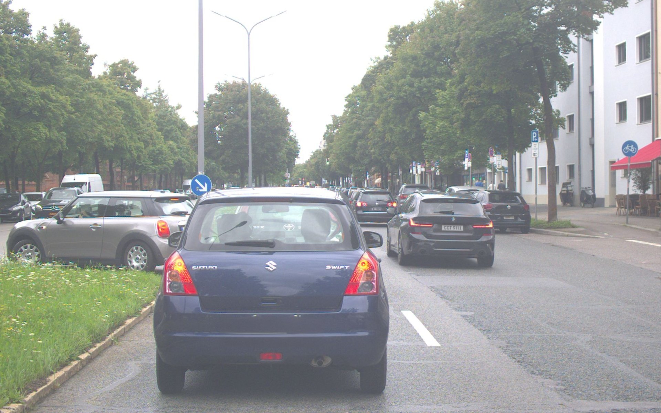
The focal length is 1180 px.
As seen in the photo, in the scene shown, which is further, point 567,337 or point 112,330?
point 567,337

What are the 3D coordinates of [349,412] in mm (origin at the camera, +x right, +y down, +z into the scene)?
(146, 1418, 8014)

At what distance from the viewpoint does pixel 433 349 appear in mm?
11199

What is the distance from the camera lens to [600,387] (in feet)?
29.8

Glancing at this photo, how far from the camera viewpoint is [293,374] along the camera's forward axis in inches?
321

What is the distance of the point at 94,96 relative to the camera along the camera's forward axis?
248 ft

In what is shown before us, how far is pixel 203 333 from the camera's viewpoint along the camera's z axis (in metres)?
8.04

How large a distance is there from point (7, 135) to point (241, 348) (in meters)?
59.9

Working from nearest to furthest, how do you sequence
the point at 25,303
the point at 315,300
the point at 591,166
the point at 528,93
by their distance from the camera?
the point at 315,300 < the point at 25,303 < the point at 528,93 < the point at 591,166

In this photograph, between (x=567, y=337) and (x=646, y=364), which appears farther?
(x=567, y=337)

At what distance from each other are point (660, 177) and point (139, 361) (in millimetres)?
45832

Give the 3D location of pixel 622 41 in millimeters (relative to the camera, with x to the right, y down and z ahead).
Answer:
(15054, -8181, 60359)

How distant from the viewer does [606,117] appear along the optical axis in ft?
211

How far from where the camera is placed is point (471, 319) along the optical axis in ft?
44.7

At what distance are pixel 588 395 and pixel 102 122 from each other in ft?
232

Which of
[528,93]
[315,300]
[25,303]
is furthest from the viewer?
[528,93]

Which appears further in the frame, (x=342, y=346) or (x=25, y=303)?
(x=25, y=303)

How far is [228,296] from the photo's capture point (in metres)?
8.08

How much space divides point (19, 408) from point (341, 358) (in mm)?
2132

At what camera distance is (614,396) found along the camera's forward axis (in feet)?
28.4

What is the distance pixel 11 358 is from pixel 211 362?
1398 mm

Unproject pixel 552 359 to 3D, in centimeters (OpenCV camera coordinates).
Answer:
(202, 140, 1061)

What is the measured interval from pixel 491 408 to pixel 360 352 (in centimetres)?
99
